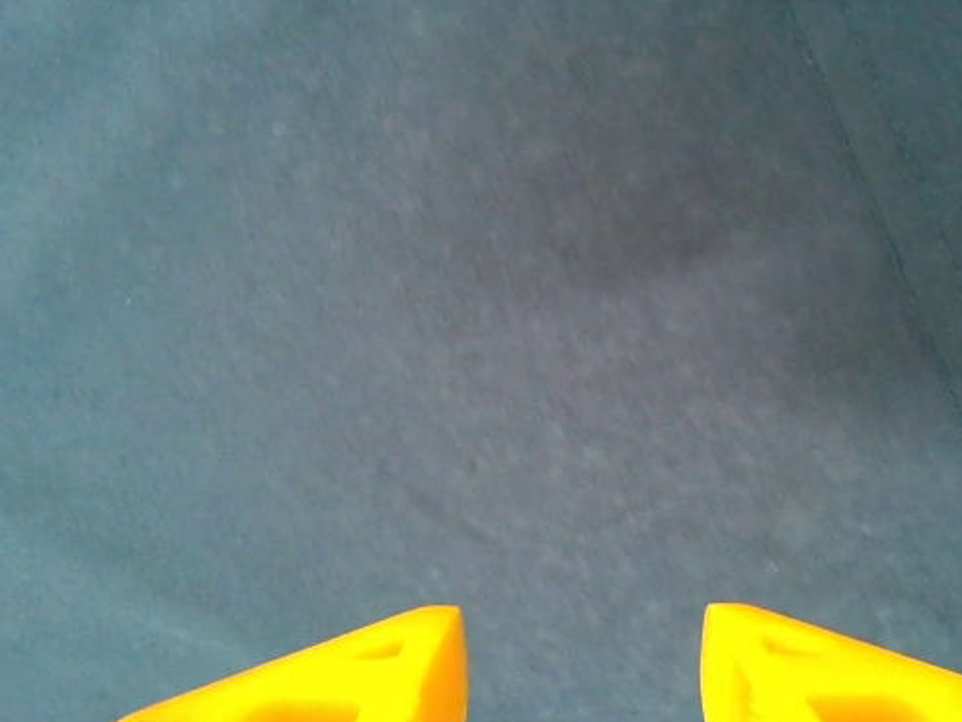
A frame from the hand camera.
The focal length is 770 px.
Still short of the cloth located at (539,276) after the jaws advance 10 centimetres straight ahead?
Nope

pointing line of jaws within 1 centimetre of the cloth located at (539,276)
Nope

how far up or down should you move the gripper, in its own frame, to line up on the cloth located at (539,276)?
Up: 2.6 centimetres

